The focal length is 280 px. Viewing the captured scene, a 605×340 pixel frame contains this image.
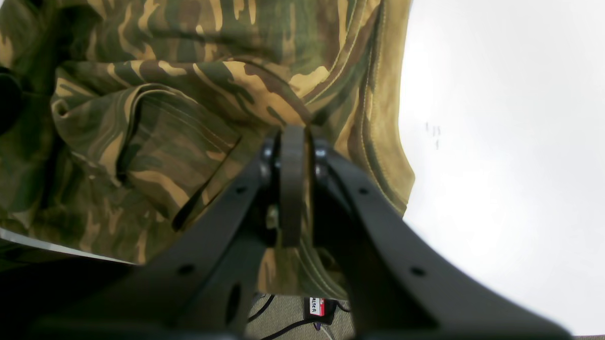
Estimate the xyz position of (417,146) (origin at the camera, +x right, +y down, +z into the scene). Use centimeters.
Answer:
(7.3, -1.5, 17.8)

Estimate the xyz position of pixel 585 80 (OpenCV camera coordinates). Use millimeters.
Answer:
(155, -49, 151)

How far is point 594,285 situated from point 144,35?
0.342 meters

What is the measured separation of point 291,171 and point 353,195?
2.4 cm

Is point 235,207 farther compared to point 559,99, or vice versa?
point 559,99

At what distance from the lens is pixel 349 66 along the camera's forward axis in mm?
157

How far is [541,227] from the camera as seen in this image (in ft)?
0.537

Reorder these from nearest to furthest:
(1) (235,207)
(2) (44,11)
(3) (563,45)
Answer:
1. (1) (235,207)
2. (3) (563,45)
3. (2) (44,11)

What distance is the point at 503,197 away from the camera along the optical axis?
0.550 feet

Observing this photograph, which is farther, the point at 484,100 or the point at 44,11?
the point at 44,11

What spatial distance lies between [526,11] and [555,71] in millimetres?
37

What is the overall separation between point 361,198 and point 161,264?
0.172ft

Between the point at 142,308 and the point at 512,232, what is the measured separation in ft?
0.643

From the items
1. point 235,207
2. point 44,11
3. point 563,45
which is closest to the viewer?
point 235,207

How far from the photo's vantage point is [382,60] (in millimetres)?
158

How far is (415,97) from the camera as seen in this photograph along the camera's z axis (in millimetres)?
175

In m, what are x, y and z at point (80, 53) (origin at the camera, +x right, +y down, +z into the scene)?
(-0.192, -0.101, 0.239)

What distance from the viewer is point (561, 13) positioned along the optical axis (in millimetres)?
152

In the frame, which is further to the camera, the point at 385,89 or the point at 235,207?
the point at 385,89

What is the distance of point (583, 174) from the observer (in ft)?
0.510

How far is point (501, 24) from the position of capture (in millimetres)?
160

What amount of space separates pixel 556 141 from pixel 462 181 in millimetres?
53

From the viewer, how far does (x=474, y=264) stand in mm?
175
